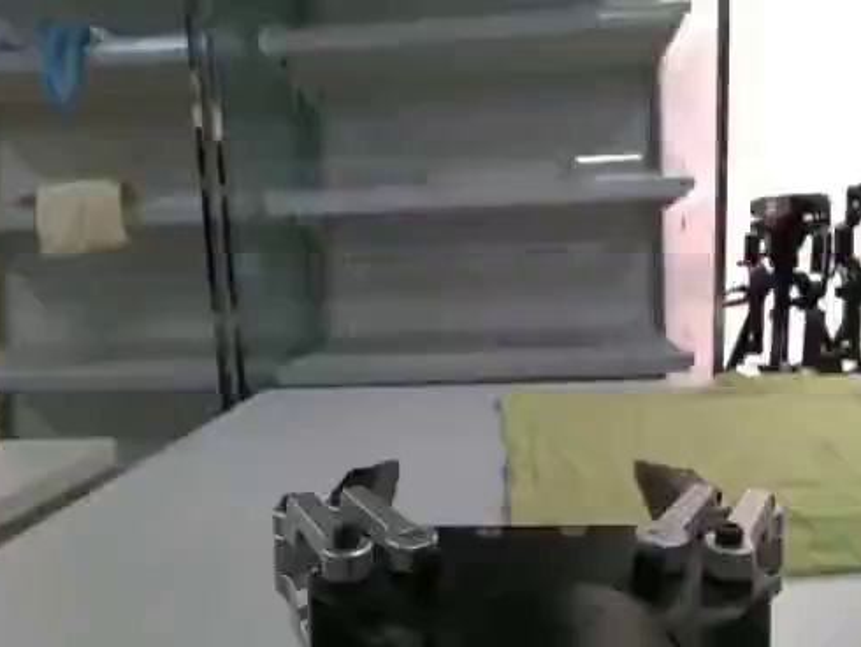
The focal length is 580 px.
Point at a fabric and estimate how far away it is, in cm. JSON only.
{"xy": [83, 208], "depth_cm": 122.2}
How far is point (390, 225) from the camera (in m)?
1.551
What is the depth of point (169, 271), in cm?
160.4
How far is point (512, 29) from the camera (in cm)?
116.4
